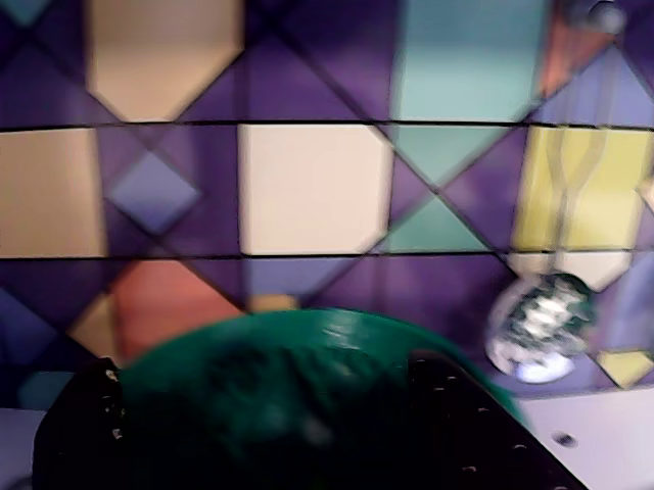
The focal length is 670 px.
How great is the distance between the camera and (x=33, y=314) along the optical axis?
0.995 feet

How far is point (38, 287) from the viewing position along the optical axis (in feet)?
0.980

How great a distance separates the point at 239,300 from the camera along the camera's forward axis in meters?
0.316

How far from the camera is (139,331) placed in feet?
1.032

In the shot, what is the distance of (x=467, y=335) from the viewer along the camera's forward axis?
344 mm

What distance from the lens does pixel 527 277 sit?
33.2 cm

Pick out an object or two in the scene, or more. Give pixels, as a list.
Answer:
- green recipient [307,377]

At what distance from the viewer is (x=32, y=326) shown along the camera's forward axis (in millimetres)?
305

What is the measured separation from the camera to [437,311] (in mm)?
336
